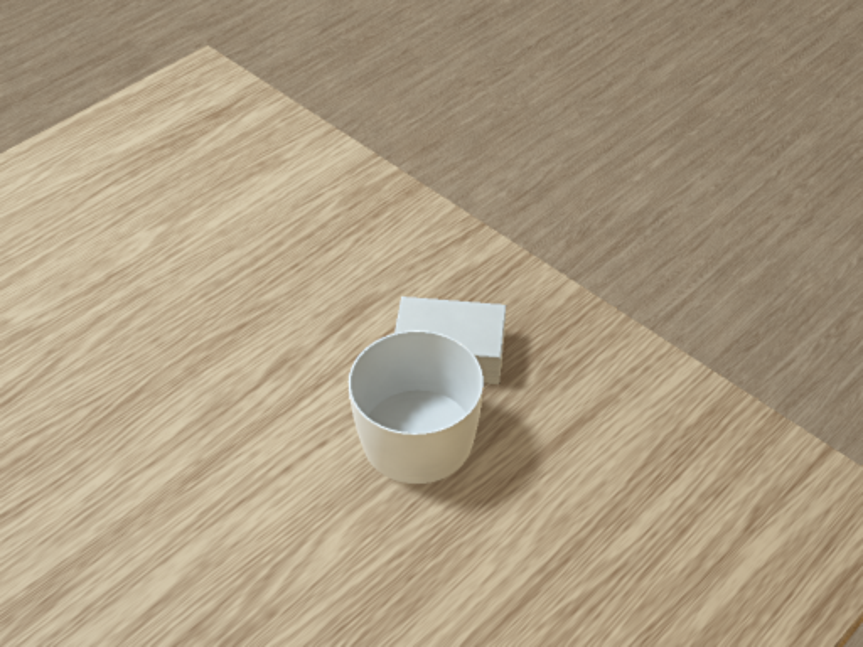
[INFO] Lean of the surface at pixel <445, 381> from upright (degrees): 7
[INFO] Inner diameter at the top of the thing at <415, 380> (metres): 0.094
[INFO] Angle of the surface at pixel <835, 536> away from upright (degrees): 90
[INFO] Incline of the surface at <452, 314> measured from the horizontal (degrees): 0
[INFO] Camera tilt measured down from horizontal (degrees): 48
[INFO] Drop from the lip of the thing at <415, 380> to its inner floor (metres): 0.063
